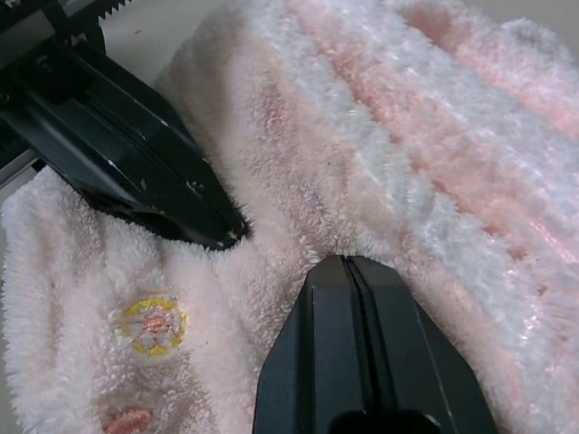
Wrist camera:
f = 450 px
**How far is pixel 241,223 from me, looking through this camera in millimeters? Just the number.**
99

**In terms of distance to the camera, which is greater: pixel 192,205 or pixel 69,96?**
pixel 69,96

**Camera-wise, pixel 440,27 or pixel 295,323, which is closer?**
pixel 295,323

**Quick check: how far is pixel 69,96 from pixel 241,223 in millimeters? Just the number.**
60

